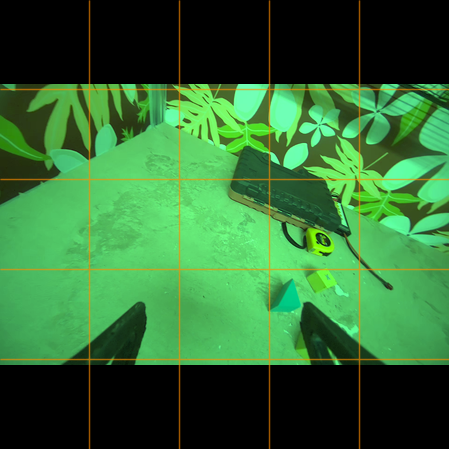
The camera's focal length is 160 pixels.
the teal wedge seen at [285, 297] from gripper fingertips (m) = 0.18
